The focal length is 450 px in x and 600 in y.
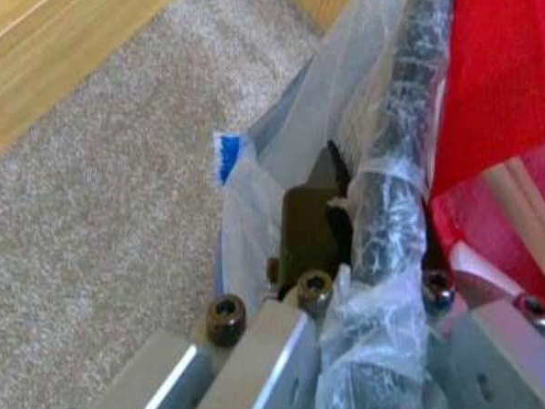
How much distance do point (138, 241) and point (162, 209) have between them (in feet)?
0.09

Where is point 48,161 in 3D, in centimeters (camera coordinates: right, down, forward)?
(-18.5, -2.7, 38.2)

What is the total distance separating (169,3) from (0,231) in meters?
0.22

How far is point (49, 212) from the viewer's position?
0.37 meters

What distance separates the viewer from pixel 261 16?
46.9cm

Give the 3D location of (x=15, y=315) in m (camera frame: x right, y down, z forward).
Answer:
(-0.191, 0.062, 0.346)

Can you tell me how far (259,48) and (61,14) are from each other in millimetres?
187

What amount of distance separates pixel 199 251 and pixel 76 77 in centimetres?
15.7

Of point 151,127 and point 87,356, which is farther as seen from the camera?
point 151,127

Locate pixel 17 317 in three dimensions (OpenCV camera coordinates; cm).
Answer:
(-18.9, 6.3, 34.6)

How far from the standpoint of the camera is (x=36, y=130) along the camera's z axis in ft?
1.27

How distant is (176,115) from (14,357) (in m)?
0.19

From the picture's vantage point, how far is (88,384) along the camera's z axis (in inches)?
13.51

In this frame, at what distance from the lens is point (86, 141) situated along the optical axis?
0.39 metres

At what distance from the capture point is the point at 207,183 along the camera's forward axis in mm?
405

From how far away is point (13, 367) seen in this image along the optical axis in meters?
0.34

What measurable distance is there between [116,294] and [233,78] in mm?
185

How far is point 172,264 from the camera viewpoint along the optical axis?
37.9 centimetres

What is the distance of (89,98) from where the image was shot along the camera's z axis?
40.4 centimetres
